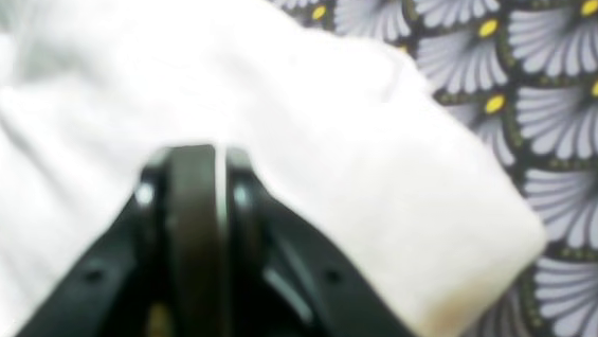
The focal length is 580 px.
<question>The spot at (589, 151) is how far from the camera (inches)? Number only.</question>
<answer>6.8</answer>
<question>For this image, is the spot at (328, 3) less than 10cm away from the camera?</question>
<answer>no</answer>
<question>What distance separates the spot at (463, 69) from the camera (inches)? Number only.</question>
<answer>7.7</answer>
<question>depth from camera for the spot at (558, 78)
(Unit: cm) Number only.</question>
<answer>18.4</answer>
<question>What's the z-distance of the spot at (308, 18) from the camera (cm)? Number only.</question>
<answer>22.7</answer>
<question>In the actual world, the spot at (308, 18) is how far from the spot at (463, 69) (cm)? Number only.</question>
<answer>6.3</answer>
